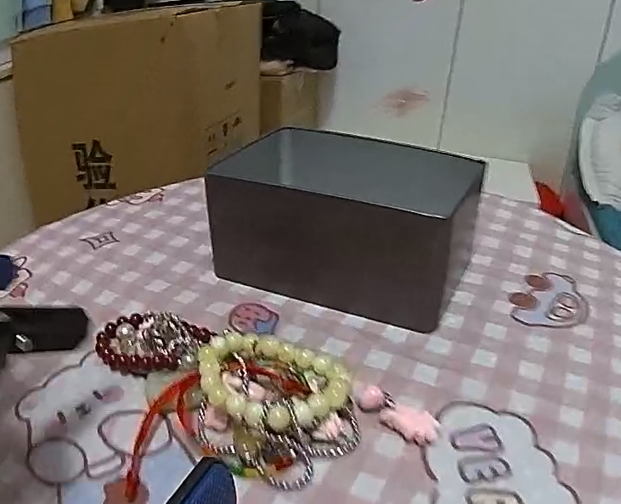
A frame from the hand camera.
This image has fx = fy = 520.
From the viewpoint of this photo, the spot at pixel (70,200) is 101 cm away.
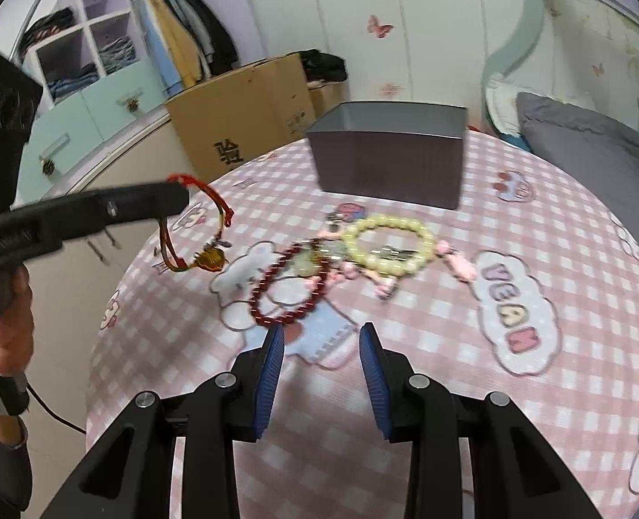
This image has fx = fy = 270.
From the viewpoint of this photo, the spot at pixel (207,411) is 6 cm away.
